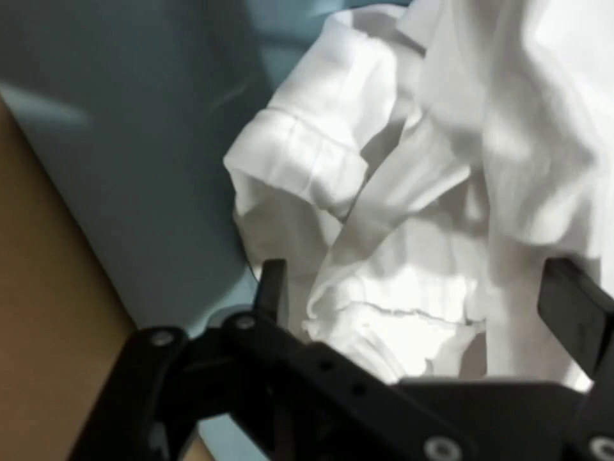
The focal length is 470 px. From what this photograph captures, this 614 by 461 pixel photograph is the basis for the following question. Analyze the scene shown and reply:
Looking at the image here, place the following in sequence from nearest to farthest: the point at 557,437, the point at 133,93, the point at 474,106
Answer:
the point at 557,437 → the point at 474,106 → the point at 133,93

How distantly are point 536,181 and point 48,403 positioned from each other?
181mm

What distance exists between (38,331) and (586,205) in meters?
0.187

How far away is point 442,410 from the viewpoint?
88 millimetres

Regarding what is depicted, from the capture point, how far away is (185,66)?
202 millimetres

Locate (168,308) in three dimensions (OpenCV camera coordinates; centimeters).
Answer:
(-6.9, 3.9, 24.0)

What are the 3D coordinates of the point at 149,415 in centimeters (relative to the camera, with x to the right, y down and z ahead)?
(-2.9, 3.4, 8.7)

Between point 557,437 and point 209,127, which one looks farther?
point 209,127

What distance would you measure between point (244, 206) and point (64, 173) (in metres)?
0.074

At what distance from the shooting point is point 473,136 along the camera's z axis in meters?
0.163

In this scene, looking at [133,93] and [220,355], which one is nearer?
[220,355]

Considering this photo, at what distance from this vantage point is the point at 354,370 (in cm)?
9.1

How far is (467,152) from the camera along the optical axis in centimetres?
16.6

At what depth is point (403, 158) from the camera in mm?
183

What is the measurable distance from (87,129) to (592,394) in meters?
0.192

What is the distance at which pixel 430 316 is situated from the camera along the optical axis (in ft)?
0.663

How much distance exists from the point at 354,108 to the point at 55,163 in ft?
0.402

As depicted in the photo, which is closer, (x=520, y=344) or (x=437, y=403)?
(x=437, y=403)

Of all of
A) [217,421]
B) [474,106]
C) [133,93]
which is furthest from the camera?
[217,421]

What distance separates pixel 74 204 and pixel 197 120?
2.50 inches

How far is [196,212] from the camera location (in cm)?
22.8

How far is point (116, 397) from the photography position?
0.092 meters

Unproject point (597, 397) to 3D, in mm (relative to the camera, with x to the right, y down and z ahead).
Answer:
(51, 29, 80)
